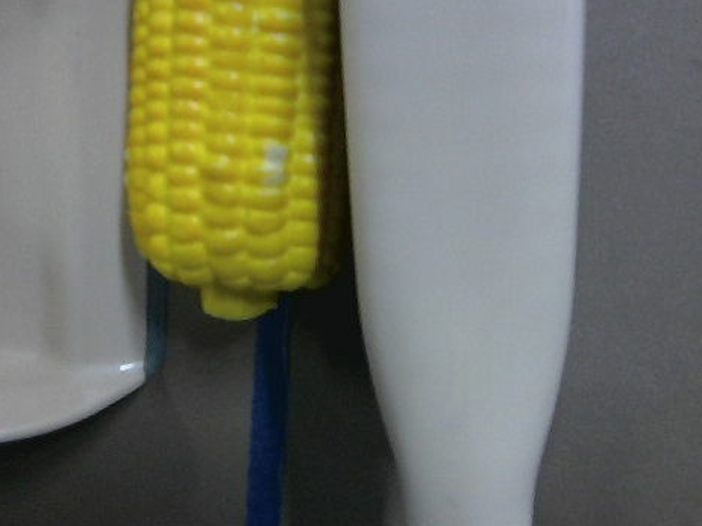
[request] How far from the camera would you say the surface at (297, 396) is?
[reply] Estimated at 193 mm.
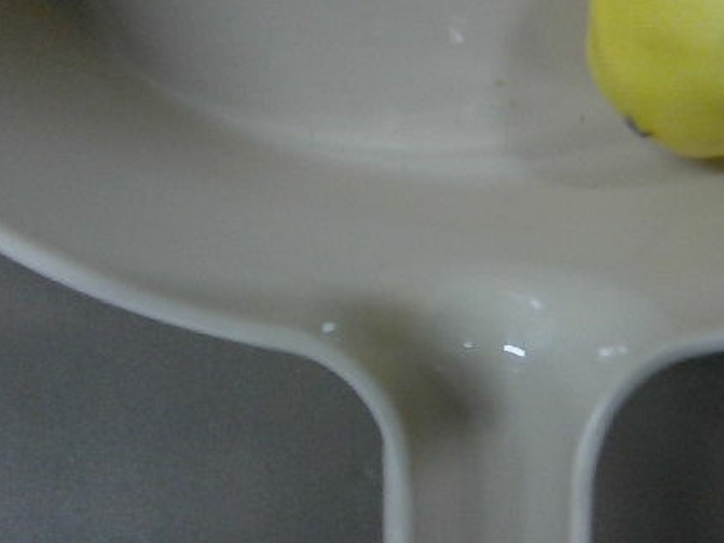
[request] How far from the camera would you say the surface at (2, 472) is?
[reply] Estimated at 208 mm.
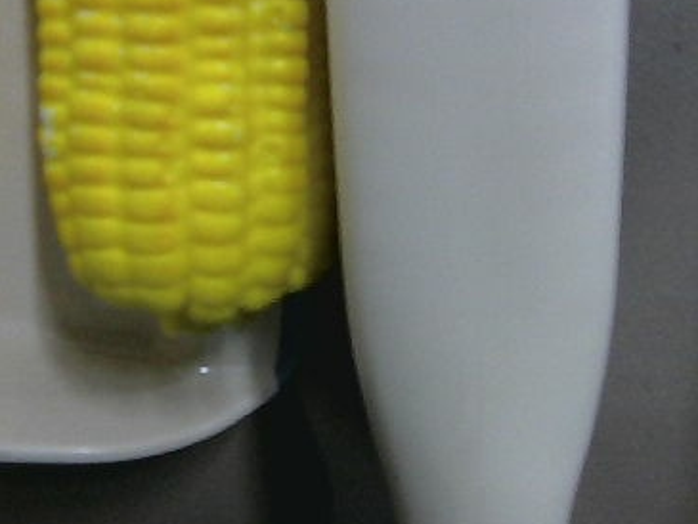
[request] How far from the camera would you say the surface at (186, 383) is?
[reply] Estimated at 181 mm.
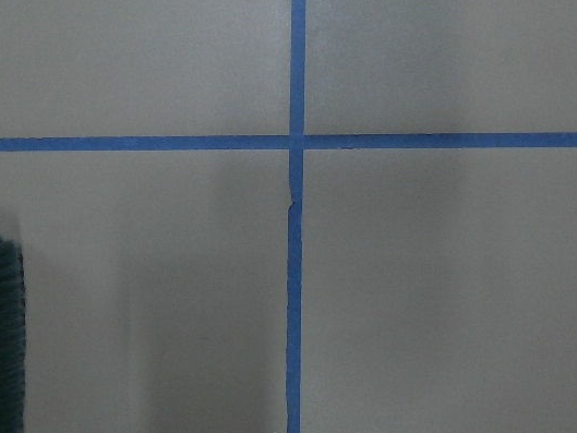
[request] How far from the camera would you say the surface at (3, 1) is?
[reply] Estimated at 378 mm.
